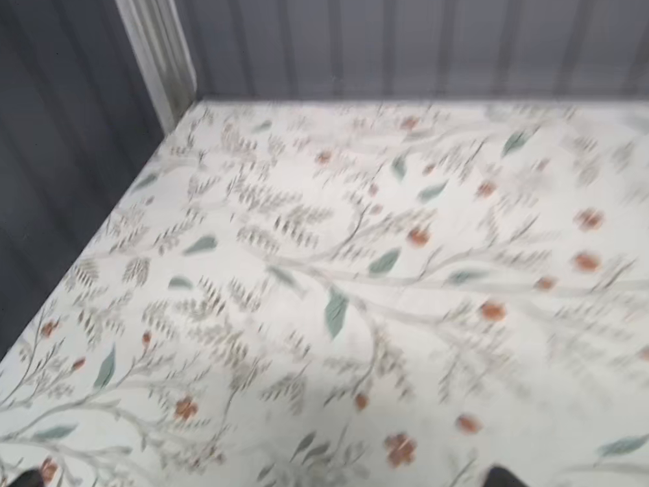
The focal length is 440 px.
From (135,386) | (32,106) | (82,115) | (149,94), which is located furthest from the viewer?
(149,94)

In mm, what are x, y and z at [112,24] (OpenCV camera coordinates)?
(-234, -224, 451)

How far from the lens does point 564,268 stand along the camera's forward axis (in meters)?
0.316

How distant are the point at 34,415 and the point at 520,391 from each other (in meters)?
0.301

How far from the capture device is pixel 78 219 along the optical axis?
0.425 meters

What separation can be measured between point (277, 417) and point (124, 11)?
443 mm

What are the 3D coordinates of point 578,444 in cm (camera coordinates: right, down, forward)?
(12.6, 9.5, 24.2)

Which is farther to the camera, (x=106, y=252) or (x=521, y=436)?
(x=106, y=252)

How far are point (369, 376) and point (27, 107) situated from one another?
0.356 meters

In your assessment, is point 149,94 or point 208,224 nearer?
point 208,224

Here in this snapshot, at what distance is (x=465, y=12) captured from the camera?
1.469 ft

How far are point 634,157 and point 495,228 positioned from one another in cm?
13.4

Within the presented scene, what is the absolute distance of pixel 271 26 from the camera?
0.491 meters

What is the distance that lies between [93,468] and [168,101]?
1.415 feet

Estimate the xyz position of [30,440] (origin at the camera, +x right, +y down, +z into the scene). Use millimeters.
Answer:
(-187, 118, 254)

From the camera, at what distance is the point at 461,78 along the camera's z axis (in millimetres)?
492

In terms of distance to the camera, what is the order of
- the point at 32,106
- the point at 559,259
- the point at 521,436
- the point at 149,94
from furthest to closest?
the point at 149,94 > the point at 32,106 > the point at 559,259 > the point at 521,436

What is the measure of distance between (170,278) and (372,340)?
0.536 feet

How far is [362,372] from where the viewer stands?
0.274 m

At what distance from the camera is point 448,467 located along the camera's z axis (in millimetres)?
237

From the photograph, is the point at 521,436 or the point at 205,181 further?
the point at 205,181

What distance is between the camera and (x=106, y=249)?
362mm

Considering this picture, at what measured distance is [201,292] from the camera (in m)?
0.324
